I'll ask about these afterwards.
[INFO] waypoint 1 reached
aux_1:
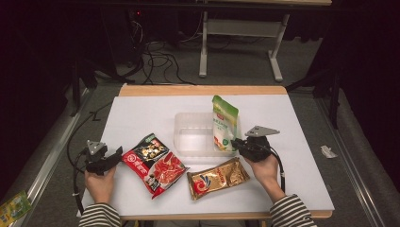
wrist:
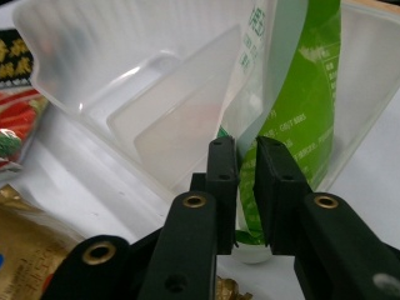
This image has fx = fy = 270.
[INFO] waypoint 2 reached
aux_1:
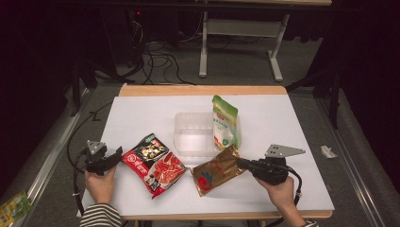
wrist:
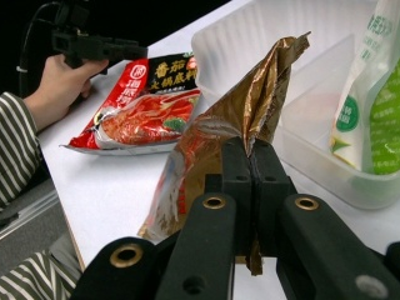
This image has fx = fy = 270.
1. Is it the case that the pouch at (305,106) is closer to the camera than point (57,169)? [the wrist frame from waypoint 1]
Yes.
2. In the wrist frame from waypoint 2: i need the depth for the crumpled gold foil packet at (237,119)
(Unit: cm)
Roughly 11.7 centimeters from the viewpoint.
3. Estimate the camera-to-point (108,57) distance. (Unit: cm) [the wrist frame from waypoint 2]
I'd say 42.0 centimeters.
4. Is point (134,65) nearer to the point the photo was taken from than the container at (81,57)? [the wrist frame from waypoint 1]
No.
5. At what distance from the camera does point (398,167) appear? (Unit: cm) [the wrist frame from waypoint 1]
Maybe 18.3 centimeters.
